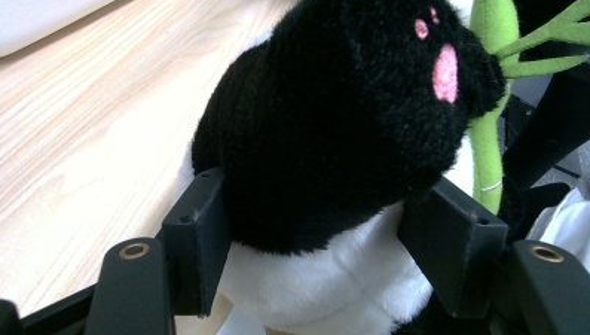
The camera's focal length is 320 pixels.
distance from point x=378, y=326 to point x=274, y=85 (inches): 3
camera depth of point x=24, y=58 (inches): 9
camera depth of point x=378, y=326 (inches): 4
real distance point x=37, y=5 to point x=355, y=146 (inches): 10
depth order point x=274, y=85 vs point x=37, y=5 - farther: point x=37, y=5
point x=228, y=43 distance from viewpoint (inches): 11
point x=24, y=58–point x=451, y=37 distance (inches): 11
